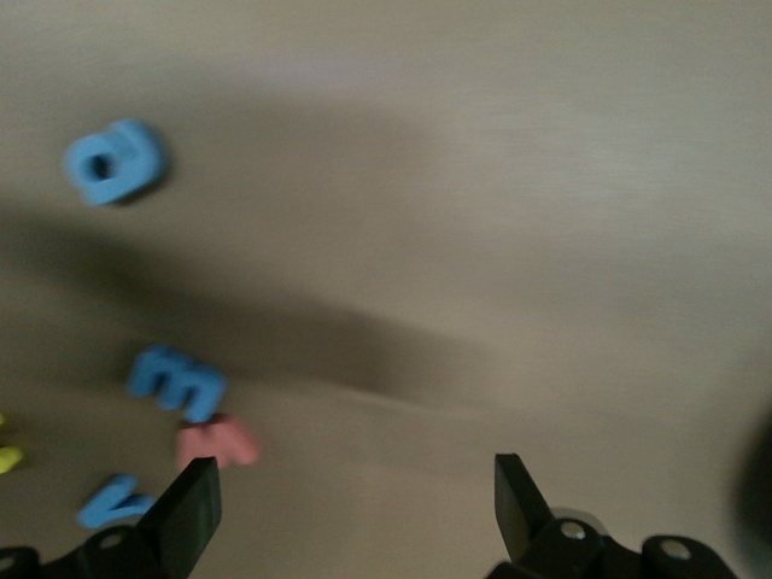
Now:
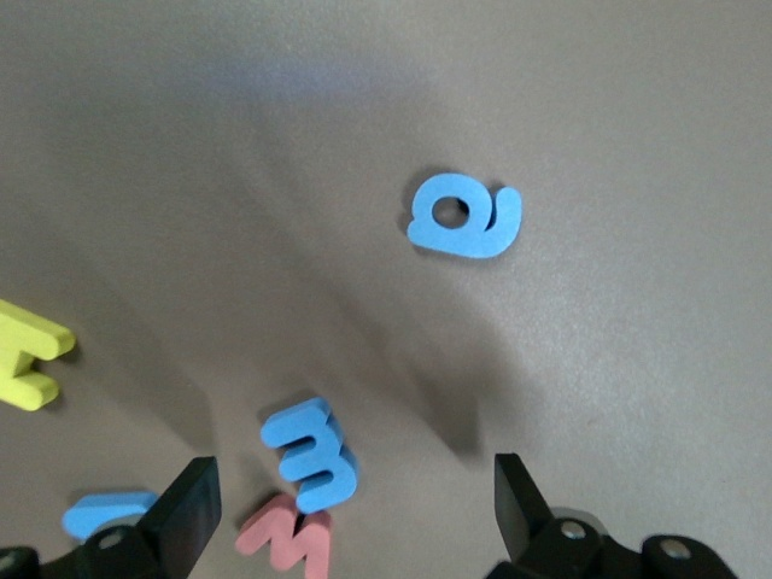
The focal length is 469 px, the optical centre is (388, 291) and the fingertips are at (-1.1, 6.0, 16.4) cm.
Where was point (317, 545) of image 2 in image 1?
[236, 440]
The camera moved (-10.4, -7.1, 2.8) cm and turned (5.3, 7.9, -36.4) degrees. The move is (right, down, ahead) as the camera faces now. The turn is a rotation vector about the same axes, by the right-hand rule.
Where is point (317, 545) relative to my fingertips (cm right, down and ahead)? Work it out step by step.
In image 1: (236, 440)
Lens distortion: small
Without the rotation = (236, 440) rotated by (-5.3, -7.9, 36.4) degrees = (80, 345)
Disparity in x = 80 - 317 = -237 px
Pixels from centre = 80 - 388 = -308 px
Depth = (focal length * move right - pixels from centre * move ahead) / disparity = (469 * (-10.4) - (-308) * 2.8) / (-237) = (-4877.6 - (-862.4)) / (-237) = -4015.2 / (-237) = 16.9 cm
Right of the camera = (x - centre x) * depth / focal length = (317 - 388) * 16.9 / 469 = -2.6 cm
Down from the camera = (y - centre y) * depth / focal length = (545 - 291) * 16.9 / 469 = 9.2 cm
Offset = (right, down, depth) - fingertips = (-2.6, 9.2, 16.9) - (-1.1, 6.0, 16.4) = (-1.5, 3.2, 0.5) cm
If I closed now, would that point be between the fingertips? no
